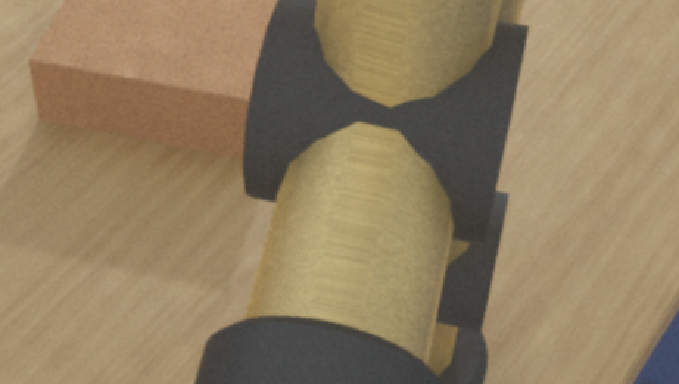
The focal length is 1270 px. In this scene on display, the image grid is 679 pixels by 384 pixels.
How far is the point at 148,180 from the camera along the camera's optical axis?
65.4 cm

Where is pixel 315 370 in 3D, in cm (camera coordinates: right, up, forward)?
(-0.5, -3.6, 25.7)

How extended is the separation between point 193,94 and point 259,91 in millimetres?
348

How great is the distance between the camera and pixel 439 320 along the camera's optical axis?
490mm

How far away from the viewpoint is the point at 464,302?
0.478 m

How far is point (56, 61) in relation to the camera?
648 millimetres

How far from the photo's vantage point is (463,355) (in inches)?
21.55

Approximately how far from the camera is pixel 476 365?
54.4 centimetres

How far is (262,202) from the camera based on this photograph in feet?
2.126

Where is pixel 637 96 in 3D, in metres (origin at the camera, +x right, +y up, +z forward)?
(0.165, 0.053, 0.717)

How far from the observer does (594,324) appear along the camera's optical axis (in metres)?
0.607

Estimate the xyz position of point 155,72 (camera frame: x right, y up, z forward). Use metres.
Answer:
(-0.095, 0.061, 0.645)

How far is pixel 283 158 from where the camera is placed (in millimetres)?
303
